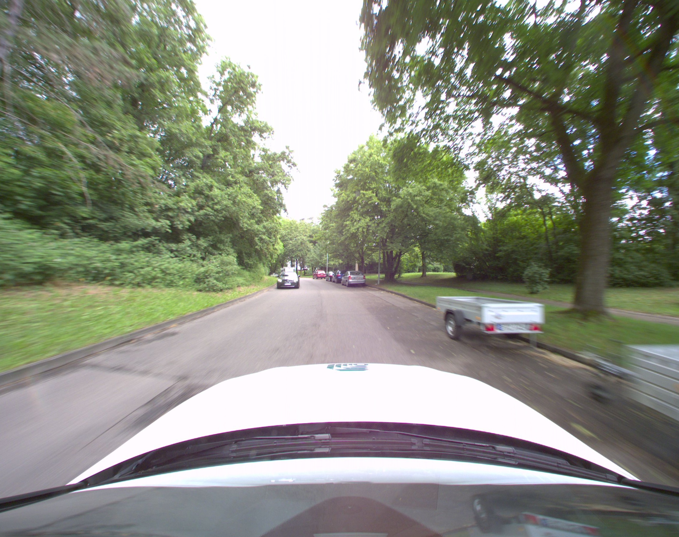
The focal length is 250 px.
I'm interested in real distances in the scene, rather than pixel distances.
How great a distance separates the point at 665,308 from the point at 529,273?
19.1 feet

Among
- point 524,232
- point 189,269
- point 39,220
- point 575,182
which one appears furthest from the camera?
point 524,232

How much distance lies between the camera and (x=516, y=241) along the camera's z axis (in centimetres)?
1903

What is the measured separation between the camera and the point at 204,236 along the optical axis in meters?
15.9

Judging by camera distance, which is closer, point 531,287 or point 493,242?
point 531,287

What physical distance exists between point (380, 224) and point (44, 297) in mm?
16607

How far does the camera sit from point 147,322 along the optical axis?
6477 mm

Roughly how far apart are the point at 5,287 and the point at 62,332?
2.79 metres

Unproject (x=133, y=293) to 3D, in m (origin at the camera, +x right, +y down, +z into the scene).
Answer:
(-6.94, 0.85, 8.35)

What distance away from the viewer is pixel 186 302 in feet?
30.3

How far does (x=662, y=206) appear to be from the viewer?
46.8ft

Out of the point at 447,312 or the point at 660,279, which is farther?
the point at 660,279

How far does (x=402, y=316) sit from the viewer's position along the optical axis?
7.96 meters

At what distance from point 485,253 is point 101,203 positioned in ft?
85.4

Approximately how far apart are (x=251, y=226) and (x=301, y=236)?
173ft

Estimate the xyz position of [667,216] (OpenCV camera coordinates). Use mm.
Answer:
(18208, -2806, 14326)

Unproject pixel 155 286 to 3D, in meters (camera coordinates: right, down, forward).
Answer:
(-7.47, 0.77, 10.07)

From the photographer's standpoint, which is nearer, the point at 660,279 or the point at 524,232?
the point at 660,279

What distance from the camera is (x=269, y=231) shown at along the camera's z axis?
19415 mm

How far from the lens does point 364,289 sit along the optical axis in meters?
19.5

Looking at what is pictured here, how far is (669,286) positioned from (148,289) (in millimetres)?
23696

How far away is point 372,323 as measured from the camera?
714 cm

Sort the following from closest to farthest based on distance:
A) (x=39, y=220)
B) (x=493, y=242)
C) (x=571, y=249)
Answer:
(x=39, y=220) < (x=571, y=249) < (x=493, y=242)
